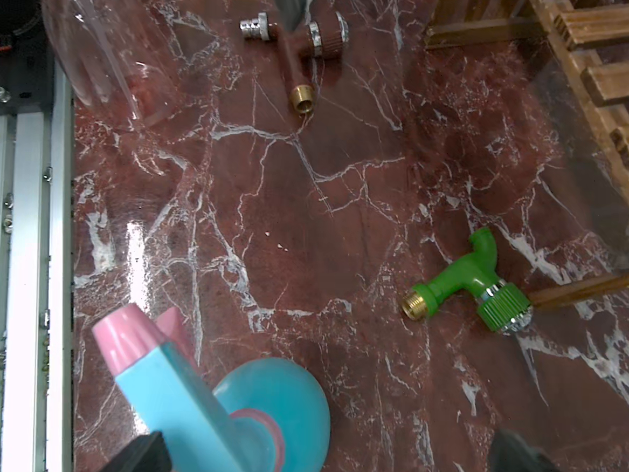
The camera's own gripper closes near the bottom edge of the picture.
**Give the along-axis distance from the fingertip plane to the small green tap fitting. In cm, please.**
17.7 centimetres

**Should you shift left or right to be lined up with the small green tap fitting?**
Right

